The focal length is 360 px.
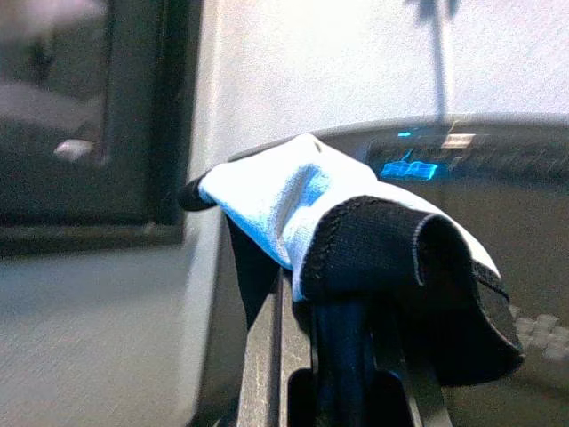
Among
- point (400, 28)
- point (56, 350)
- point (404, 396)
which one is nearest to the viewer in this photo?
point (404, 396)

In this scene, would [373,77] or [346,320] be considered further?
[373,77]

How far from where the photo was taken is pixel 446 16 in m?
0.47

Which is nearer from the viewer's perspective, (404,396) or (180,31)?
(404,396)

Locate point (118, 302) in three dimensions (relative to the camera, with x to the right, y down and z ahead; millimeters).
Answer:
(-221, 123, 477)

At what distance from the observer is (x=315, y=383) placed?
6.8cm

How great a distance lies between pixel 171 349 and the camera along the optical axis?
0.57 m

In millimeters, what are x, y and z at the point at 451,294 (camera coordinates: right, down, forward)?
(31, 16, 67)

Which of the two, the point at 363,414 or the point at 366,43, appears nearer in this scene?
the point at 363,414

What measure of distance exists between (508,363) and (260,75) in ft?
1.97

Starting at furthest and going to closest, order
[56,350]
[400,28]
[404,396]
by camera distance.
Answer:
[400,28] > [56,350] > [404,396]

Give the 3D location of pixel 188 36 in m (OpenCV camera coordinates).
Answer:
(-0.154, -0.277, 0.578)

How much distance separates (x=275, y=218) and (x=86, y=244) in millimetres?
423

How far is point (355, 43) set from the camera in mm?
537

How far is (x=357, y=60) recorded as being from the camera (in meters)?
0.53

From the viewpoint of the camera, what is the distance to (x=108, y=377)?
464mm

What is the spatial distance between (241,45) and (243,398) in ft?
2.13

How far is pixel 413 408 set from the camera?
2.40 inches

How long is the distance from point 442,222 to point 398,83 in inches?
19.24

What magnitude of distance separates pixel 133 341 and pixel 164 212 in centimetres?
18.8

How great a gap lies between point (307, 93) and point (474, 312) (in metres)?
0.54

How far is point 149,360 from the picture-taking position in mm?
532

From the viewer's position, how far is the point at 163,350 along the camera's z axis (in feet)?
1.82
